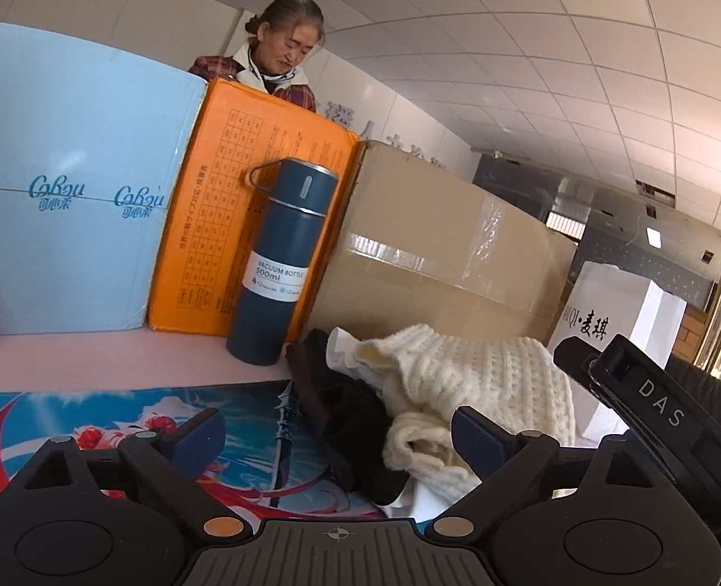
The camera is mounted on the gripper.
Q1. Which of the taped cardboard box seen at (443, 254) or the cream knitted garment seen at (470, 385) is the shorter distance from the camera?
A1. The cream knitted garment sits closer.

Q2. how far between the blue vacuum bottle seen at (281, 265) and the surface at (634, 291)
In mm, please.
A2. ~519 mm

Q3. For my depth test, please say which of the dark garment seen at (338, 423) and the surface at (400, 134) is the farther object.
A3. That would be the surface at (400, 134).

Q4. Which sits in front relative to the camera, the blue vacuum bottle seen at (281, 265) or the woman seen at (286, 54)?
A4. Going with the blue vacuum bottle.

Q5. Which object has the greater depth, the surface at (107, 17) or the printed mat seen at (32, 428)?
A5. The surface at (107, 17) lies farther out.

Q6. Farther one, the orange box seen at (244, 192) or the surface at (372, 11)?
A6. The surface at (372, 11) is the more distant one.

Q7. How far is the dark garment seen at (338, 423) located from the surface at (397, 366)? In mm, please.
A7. My estimate is 63 mm.

